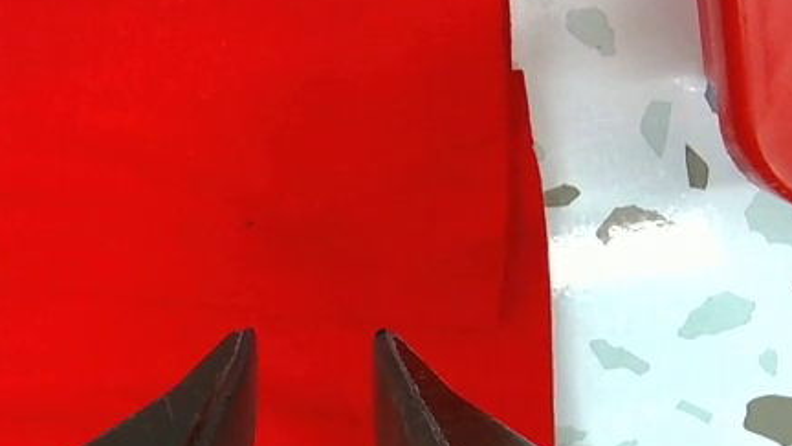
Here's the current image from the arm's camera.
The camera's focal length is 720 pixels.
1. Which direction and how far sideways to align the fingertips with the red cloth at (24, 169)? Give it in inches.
Close to 3.5 inches to the left.
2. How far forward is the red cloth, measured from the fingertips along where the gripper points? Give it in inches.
The red cloth: 3.2 inches.
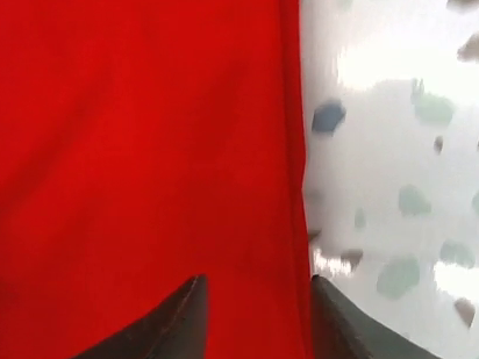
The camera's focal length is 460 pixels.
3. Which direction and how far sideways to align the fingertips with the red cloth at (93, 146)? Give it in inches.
Close to 3.0 inches to the left.
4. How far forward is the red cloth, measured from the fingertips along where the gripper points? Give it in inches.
The red cloth: 3.3 inches.
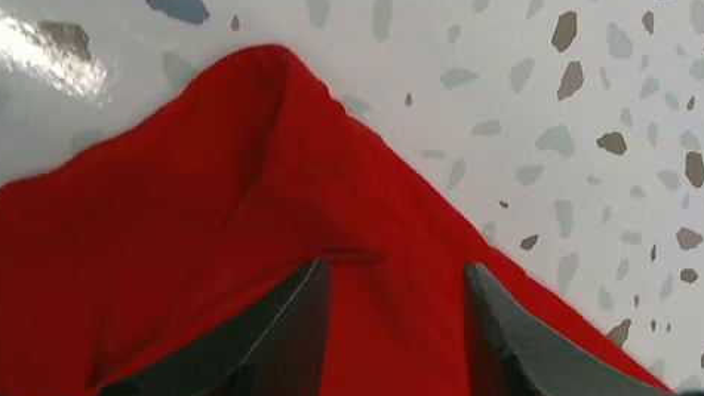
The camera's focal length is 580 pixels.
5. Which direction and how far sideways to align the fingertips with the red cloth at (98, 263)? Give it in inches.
Close to 3.8 inches to the left.
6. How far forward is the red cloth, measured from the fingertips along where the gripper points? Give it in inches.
The red cloth: 0.9 inches.
